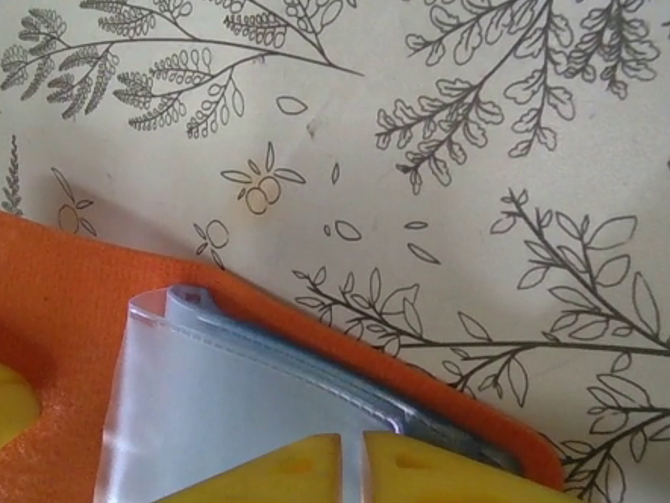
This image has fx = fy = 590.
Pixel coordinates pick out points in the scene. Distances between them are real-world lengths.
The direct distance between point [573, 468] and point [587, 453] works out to 0.003 meters.
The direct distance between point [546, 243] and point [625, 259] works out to 0.010 meters.
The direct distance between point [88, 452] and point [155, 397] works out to 0.033 meters.
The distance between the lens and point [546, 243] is 0.080 meters.
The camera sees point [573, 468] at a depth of 0.082 meters.
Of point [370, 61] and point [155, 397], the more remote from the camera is point [155, 397].
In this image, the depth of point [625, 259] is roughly 0.074 meters.
